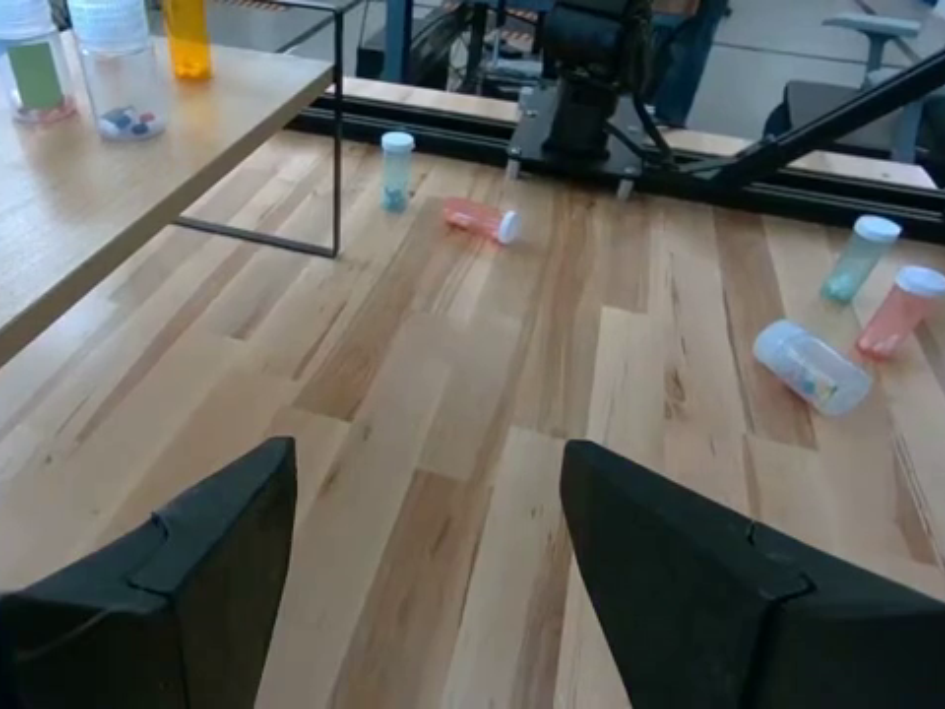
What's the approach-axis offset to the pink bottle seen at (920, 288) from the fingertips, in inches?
About 11.4 inches
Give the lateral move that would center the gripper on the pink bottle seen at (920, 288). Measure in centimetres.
32.4 centimetres to the right
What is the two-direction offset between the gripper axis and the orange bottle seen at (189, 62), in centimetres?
12.4 centimetres to the left / 9.2 centimetres up
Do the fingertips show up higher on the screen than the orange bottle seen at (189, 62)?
No
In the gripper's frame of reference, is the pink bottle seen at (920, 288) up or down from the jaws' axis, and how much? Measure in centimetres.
3.7 centimetres down
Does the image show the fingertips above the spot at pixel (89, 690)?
Yes
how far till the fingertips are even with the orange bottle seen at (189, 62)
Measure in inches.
About 12.2 inches
